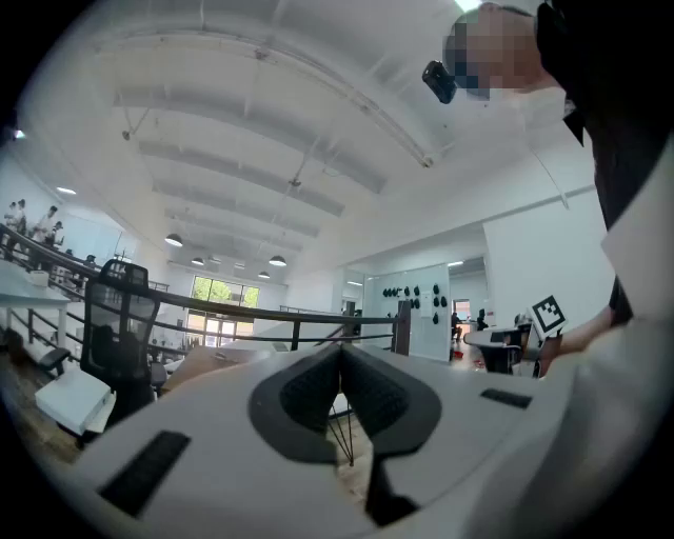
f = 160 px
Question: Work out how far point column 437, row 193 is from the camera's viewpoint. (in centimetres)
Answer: 206.8 cm

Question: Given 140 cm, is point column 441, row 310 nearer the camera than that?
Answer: no

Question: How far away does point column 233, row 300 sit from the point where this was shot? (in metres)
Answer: 5.693 m

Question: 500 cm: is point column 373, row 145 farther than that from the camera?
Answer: no

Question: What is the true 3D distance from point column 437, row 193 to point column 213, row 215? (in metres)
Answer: 6.067 m

